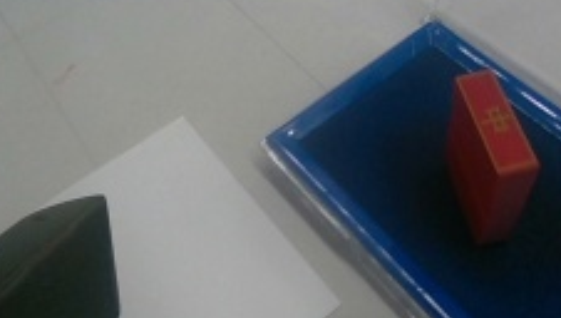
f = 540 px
distance from camera to the small red block near [492, 155], in centimeters? 12.7 centimetres
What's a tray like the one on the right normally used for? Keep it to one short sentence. It's normally used for holding or carrying small items.
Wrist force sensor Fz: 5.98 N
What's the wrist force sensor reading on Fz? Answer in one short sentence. The wrist force sensor reads 5.98 N on Fz.
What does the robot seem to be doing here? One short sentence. It seems to be moving a small object into or out of a container.
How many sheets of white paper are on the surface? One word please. One
Is pixel [480, 78] located more distant from the camera compared to the blue tray near [353, 209]? no
